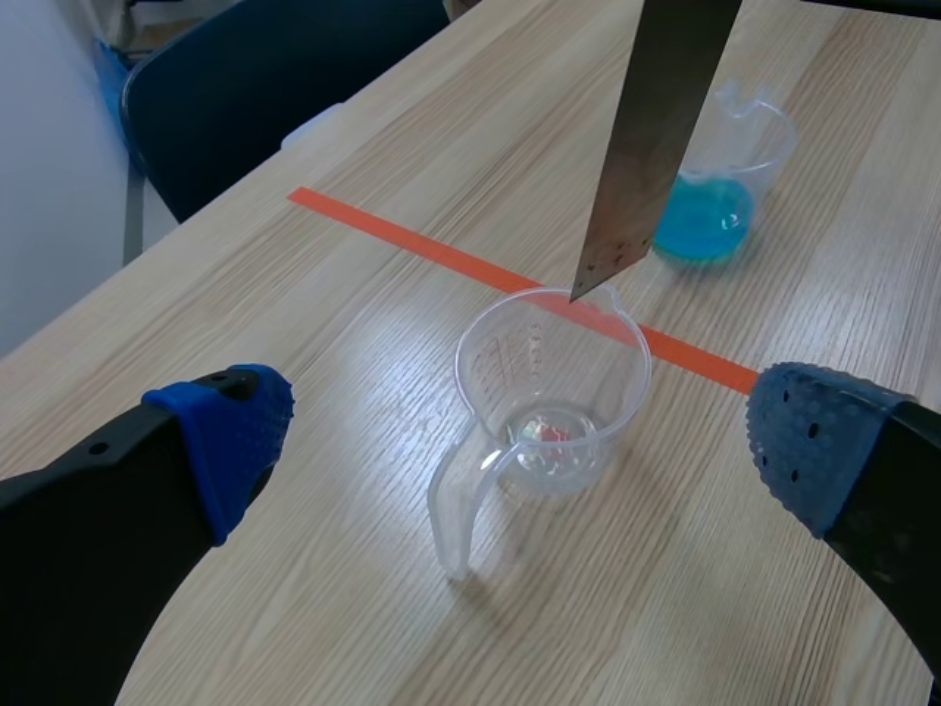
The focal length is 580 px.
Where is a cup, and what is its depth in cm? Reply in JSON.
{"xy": [550, 371], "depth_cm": 35.6}
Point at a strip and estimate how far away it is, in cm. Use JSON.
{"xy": [740, 378], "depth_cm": 36.1}
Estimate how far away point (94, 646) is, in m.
0.07
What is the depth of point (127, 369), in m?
0.42
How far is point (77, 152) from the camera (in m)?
1.47
